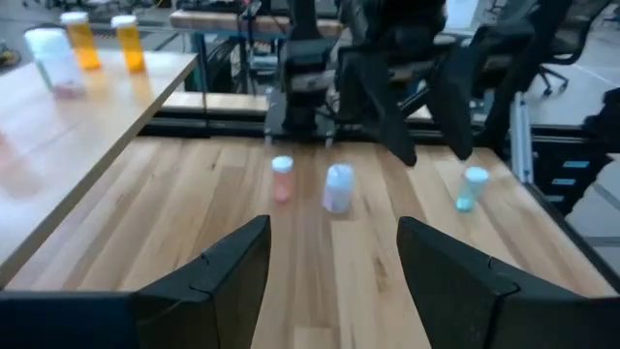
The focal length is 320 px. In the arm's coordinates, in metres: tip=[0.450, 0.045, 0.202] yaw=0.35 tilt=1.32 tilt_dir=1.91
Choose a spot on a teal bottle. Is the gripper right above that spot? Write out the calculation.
Teal bottle: pixel (472, 189)
Spot straight below the gripper: below the picture
Error right in the picture ≈ 0.208 m
Error up in the picture ≈ 0.255 m
Picture right, in the arm's axes = (cos(yaw), sin(yaw)) = (cos(0.35), sin(0.35)) = (0.939, 0.343)
Picture up, in the arm's axes = (-sin(yaw), cos(yaw)) = (-0.343, 0.939)
Move = error right × picture right + error up × picture up = 0.208 × (0.939, 0.343) + 0.255 × (-0.343, 0.939) = (0.108, 0.311) m
Goal = tip + move = (0.450, 0.045) + (0.108, 0.311) = (0.558, 0.356) m
Length of the move = √(0.108² + 0.311²) = 0.329 m
Lined up (within 0.02 m)? 0.329 ≥ 0.02, so no
